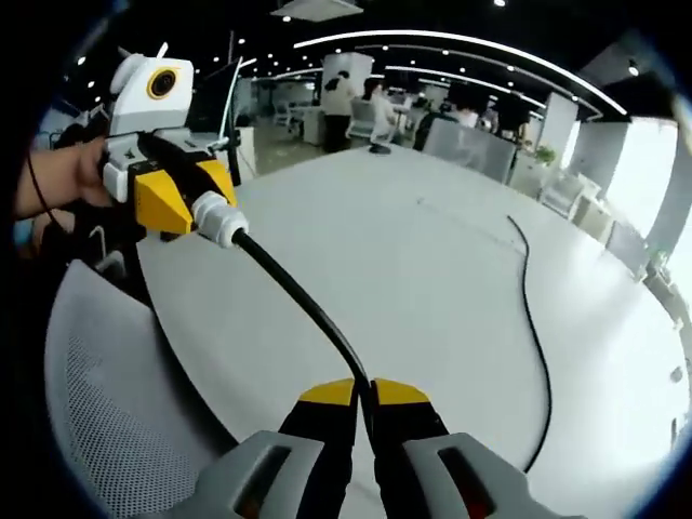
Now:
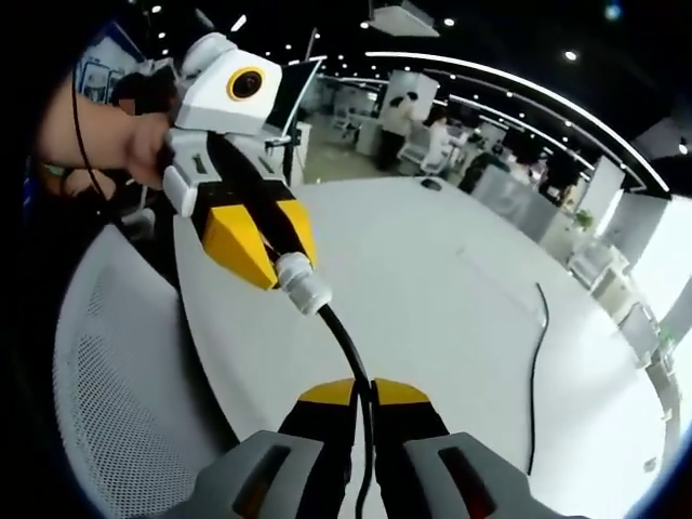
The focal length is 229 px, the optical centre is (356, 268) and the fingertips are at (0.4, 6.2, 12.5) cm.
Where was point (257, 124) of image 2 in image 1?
[181, 117]
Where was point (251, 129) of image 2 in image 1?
[175, 122]
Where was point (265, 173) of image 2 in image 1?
[187, 148]
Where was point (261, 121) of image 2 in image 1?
[183, 113]
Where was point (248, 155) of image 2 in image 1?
[174, 141]
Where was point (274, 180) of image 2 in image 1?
[195, 151]
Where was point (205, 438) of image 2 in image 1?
[199, 440]
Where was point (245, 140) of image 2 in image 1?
[172, 131]
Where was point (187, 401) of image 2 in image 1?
[178, 410]
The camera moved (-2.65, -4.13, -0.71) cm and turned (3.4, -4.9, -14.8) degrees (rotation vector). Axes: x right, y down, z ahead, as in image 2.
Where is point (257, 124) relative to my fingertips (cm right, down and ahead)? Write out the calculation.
Match in image 1: (181, 117)
Lens distortion: too large to triangulate
Depth: about 14.0 cm
Right of the camera: about -7.6 cm
Down from the camera: about -11.2 cm
Offset = (right, down, depth) - fingertips = (-7.6, -11.2, 14.0) - (0.4, 6.2, 12.5) = (-8.0, -17.4, 1.5) cm
Is that point where the fingertips would close? no
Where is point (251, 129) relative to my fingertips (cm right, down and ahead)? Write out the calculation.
Match in image 1: (175, 122)
Lens distortion: too large to triangulate
Depth: about 13.9 cm
Right of the camera: about -8.1 cm
Down from the camera: about -10.8 cm
Offset = (right, down, depth) - fingertips = (-8.1, -10.8, 13.9) - (0.4, 6.2, 12.5) = (-8.5, -17.0, 1.4) cm
Is that point where the fingertips would close? no
